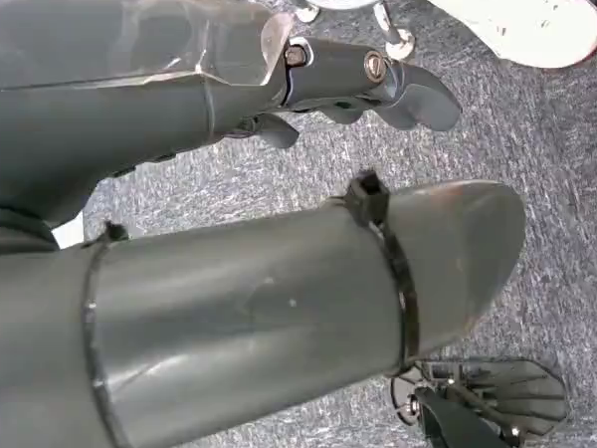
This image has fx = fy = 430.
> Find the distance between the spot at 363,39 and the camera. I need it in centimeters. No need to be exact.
Approximately 70 centimeters.
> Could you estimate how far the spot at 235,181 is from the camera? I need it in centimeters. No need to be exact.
I'd say 85 centimeters.
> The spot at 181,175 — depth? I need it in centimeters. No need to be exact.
Depth: 94 centimeters.
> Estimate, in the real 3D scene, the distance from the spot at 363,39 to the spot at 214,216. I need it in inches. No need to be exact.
Roughly 17 inches.
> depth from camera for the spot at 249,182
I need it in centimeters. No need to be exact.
The spot at 249,182 sits about 83 centimeters away.
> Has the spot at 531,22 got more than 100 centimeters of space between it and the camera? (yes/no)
no
